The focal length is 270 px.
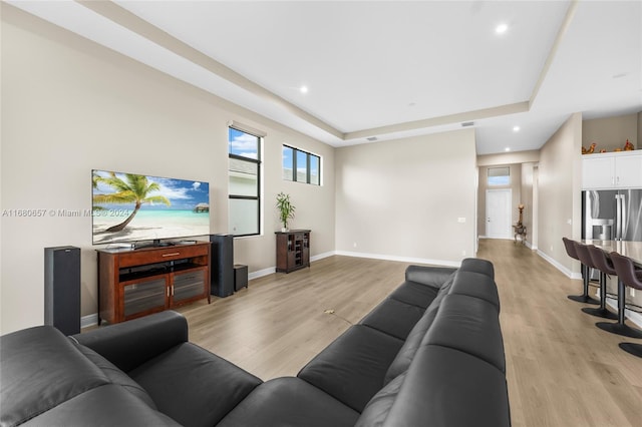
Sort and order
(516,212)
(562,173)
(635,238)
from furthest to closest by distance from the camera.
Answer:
(516,212)
(562,173)
(635,238)

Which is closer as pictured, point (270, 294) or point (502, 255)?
point (270, 294)

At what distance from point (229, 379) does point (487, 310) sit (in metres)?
1.22

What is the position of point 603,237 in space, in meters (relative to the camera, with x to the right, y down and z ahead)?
(4.79, 0.40, 4.55)

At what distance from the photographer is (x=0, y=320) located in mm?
2408

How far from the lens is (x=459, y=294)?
1369 millimetres

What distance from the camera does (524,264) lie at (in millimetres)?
6203

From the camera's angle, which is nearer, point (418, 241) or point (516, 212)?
point (418, 241)

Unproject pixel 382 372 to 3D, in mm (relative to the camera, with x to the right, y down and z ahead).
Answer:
(318, 820, 1382)

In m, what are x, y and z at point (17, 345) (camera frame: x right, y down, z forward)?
(-0.96, 0.42, 0.85)

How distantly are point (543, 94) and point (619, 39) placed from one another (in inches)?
54.5

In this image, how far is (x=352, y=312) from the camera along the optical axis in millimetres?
3373

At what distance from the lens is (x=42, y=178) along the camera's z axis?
2631mm

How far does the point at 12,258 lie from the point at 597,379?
503 cm

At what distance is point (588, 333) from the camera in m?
2.78

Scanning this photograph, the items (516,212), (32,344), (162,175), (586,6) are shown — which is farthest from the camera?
(516,212)

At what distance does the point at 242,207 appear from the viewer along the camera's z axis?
493 centimetres

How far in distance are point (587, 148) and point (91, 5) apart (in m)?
7.66

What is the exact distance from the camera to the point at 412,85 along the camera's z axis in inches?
165

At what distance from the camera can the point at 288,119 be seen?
5.23m

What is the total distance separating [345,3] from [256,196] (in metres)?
3.47

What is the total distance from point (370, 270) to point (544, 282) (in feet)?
9.91

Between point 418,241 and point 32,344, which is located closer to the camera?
point 32,344
